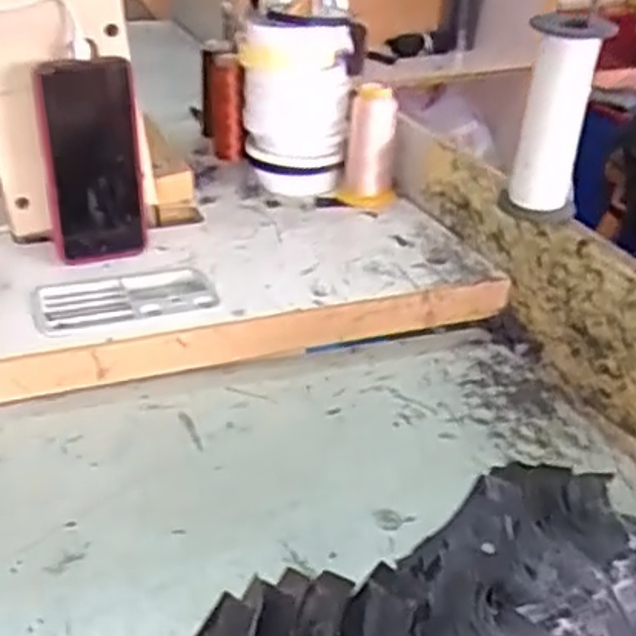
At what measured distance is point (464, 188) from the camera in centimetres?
81.1

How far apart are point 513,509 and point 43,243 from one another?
0.51 metres

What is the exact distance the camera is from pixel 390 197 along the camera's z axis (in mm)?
927

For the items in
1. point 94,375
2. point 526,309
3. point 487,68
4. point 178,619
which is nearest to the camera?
point 178,619

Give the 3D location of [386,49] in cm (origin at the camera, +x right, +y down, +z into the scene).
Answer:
(16.9, -66.6, 221.3)

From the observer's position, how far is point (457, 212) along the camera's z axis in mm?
845

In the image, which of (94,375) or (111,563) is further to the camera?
(94,375)

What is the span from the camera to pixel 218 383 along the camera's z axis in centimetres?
67.4

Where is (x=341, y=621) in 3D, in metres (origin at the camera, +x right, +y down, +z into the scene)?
(0.011, 0.143, 0.407)

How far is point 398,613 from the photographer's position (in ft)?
1.30

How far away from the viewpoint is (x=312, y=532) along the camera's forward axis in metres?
0.53

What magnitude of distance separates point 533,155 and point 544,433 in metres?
0.21

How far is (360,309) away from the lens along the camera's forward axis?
723 mm

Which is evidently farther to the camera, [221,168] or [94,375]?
[221,168]

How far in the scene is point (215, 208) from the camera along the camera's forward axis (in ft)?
2.92

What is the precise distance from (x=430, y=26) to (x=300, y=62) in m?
1.50

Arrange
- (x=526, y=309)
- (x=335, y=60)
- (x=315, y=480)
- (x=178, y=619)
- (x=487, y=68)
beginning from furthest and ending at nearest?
(x=487, y=68) > (x=335, y=60) > (x=526, y=309) > (x=315, y=480) > (x=178, y=619)

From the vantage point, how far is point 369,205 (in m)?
0.91

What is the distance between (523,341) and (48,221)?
1.416 ft

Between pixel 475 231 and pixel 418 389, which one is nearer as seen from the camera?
pixel 418 389

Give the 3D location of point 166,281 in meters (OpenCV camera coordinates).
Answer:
(-0.128, -0.031, 0.735)

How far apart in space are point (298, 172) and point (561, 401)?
380mm

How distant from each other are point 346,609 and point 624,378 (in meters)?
0.33
